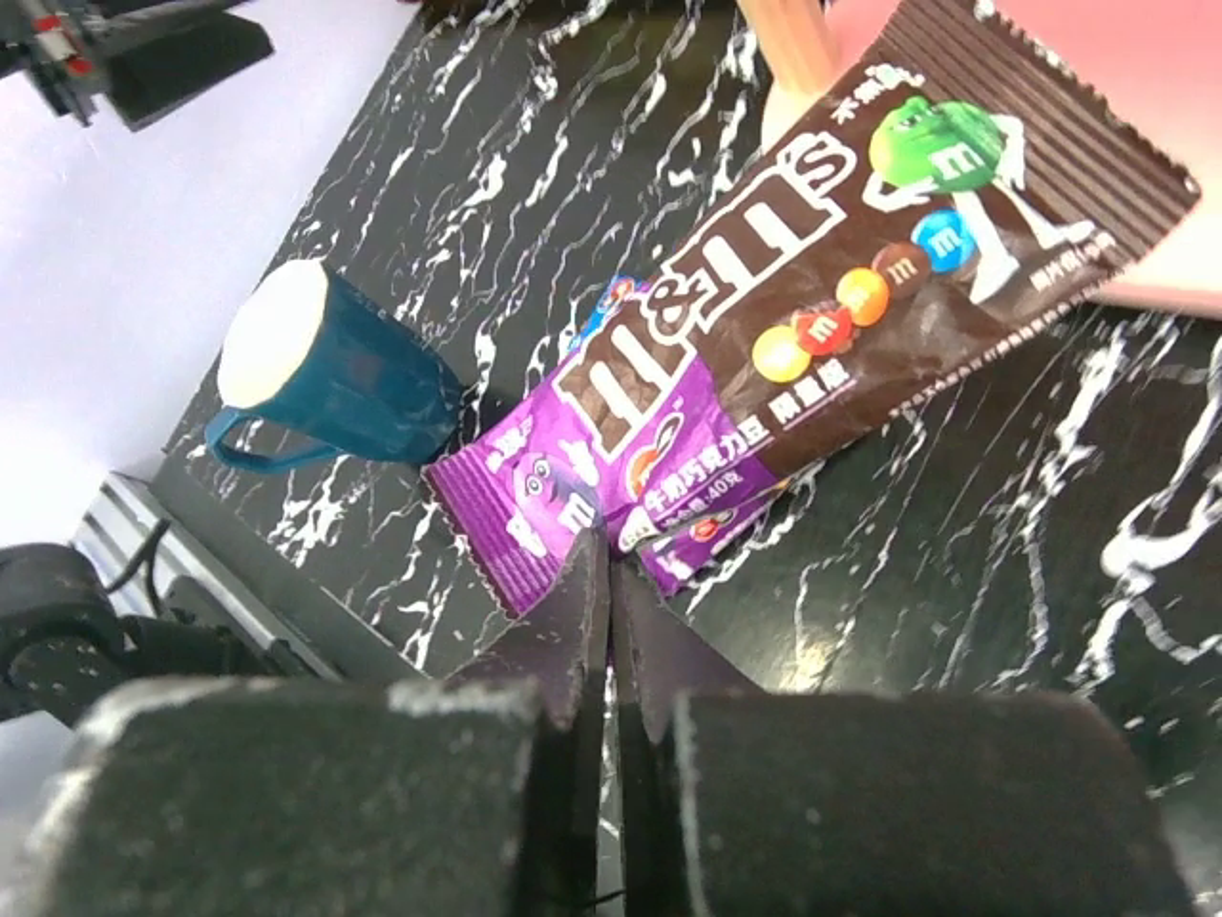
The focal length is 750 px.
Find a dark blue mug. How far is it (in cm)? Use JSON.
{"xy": [316, 362], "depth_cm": 35.0}
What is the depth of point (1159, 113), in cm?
26.1
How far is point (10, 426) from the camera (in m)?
0.597
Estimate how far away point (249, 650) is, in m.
0.460
